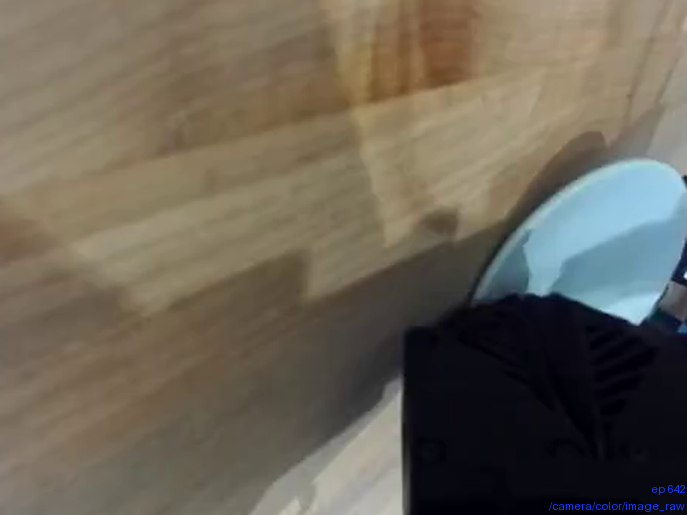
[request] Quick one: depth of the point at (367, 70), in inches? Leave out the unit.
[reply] 3.8
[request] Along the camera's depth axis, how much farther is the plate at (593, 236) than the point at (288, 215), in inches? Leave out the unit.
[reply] 3.6
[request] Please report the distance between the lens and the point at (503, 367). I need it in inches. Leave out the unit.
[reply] 5.7
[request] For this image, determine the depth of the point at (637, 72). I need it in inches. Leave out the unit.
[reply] 8.2
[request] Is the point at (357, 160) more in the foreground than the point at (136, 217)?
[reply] no
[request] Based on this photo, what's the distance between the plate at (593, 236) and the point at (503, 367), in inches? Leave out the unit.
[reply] 3.0
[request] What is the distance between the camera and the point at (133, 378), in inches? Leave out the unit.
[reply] 3.6
